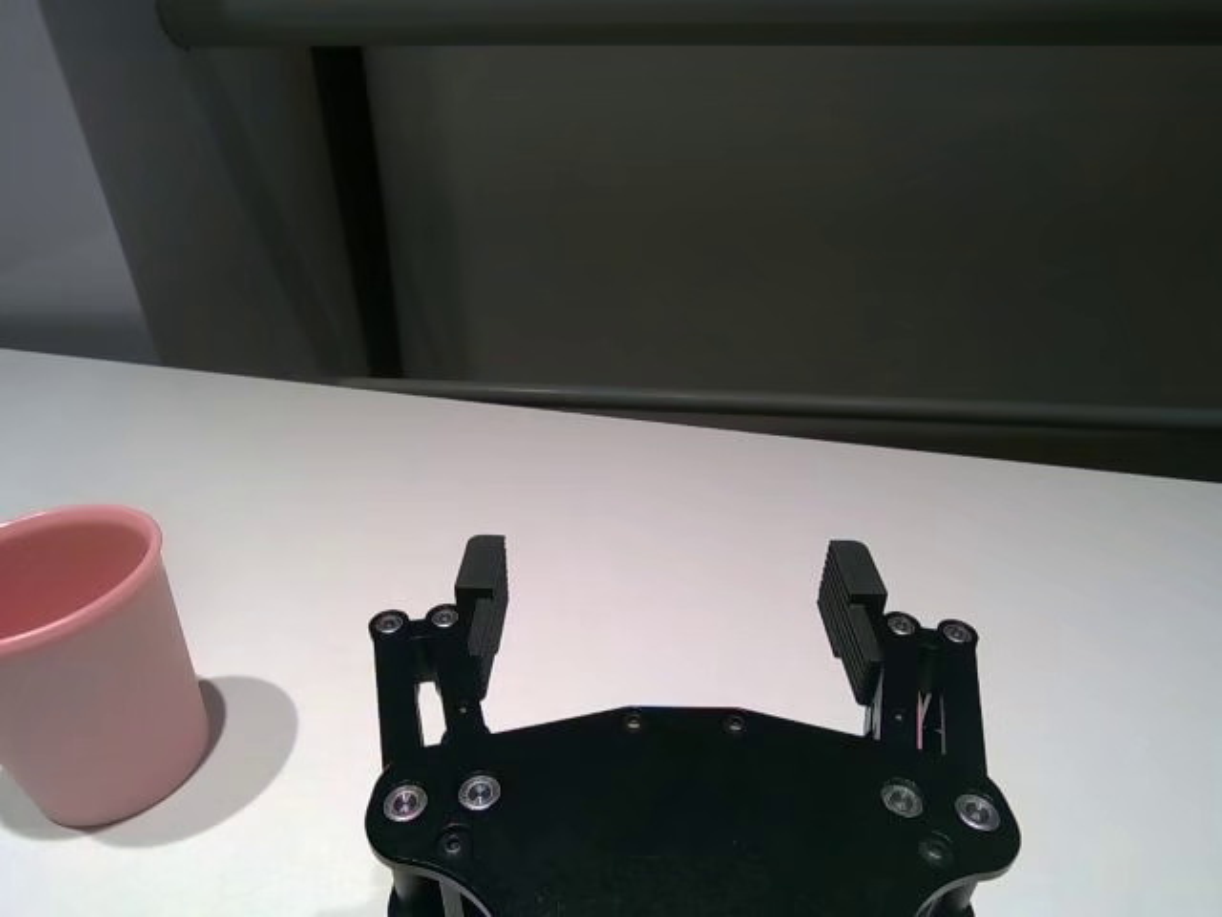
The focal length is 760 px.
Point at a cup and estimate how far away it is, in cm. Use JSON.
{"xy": [104, 717], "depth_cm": 21.8}
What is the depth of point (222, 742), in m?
0.265
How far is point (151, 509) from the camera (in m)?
0.391
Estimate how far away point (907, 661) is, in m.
0.138
